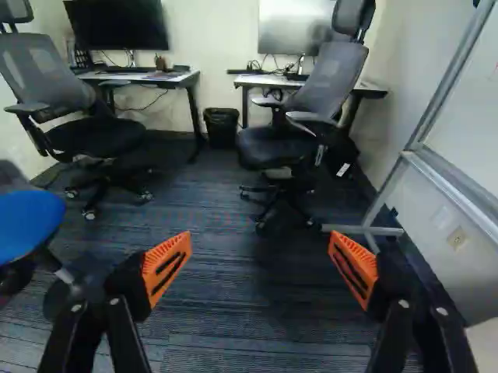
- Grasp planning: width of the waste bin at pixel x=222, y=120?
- 0.32 m
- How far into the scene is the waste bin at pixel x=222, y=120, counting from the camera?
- 1.99 m
